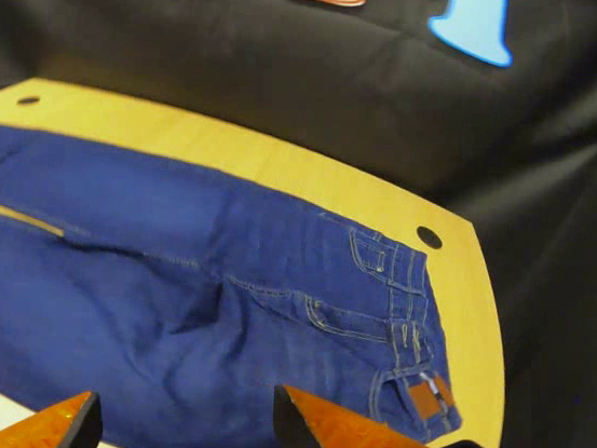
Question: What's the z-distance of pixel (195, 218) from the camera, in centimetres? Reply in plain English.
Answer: That's 42.1 centimetres.

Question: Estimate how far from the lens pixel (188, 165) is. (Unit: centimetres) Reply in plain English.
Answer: Estimated at 50.9 centimetres.

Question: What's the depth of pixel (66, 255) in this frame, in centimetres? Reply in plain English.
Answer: Depth: 30.4 centimetres.

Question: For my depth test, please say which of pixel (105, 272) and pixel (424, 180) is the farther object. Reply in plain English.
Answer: It would be pixel (424, 180).

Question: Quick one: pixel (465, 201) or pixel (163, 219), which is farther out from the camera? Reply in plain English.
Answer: Pixel (465, 201).

